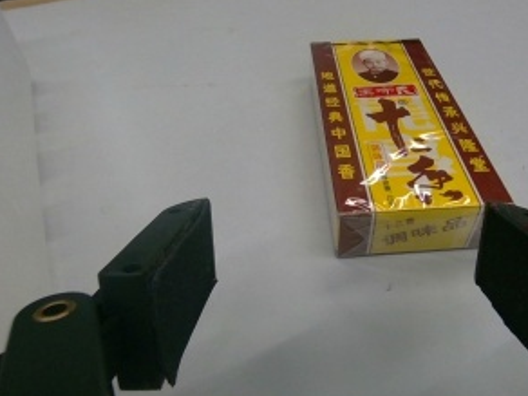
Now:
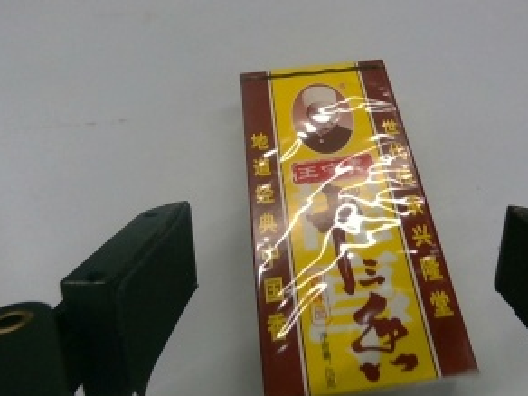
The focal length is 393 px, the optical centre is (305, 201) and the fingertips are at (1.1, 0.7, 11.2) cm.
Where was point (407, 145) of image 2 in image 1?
[443, 82]
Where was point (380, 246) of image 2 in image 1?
[426, 132]
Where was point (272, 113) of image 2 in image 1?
[335, 62]
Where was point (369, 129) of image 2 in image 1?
[412, 72]
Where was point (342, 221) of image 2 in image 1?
[395, 117]
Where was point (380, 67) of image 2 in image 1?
[418, 42]
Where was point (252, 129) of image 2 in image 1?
[321, 70]
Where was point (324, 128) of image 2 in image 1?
[376, 70]
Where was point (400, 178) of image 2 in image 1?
[438, 97]
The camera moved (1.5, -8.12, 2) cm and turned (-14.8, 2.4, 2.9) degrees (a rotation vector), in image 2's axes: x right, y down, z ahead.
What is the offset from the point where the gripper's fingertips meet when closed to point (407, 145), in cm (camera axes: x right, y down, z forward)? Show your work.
Match in image 1: (443, 82)
Lens distortion: small
With the camera's turn undone = (443, 82) rotated by (14.8, -2.4, -2.9) degrees = (431, -46)
Disparity in y = -46 − 145 = -191 px
Pixels from centre = -46 − 201 = -247 px
Depth = (focal length × move down − pixels from centre × move ahead) ÷ disparity = (393 × (-8.12) − (-247) × 2) ÷ (-191) = (-3191.16 − (-494)) ÷ (-191) = -2697.16 ÷ (-191) = 14.1 cm
Right of the camera = (x − centre x) × depth ÷ focal length = (407 − 305) × 14.1 ÷ 393 = 3.7 cm
Down from the camera = (y − centre y) × depth ÷ focal length = (145 − 201) × 14.1 ÷ 393 = -2.0 cm
Offset = (right, down, depth) − fingertips = (3.7, -2.0, 14.1) − (1.1, 0.7, 11.2) = (2.6, -2.7, 2.9) cm
Between the fingers? no
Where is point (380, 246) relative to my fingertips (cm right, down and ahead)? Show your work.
Match in image 1: (426, 132)
Lens distortion: small
With the camera's turn undone = (426, 132) rotated by (14.8, -2.4, -2.9) degrees = (411, 15)
Disparity in y = 15 − 246 = -231 px
Pixels from centre = 15 − 201 = -186 px
Depth = (focal length × move down − pixels from centre × move ahead) ÷ disparity = (393 × (-8.12) − (-186) × 2) ÷ (-231) = (-3191.16 − (-372)) ÷ (-231) = -2819.16 ÷ (-231) = 12.2 cm
Right of the camera = (x − centre x) × depth ÷ focal length = (380 − 305) × 12.2 ÷ 393 = 2.3 cm
Down from the camera = (y − centre y) × depth ÷ focal length = (246 − 201) × 12.2 ÷ 393 = 1.4 cm
Offset = (right, down, depth) − fingertips = (2.3, 1.4, 12.2) − (1.1, 0.7, 11.2) = (1.2, 0.7, 1.0) cm
Between the fingers? maybe
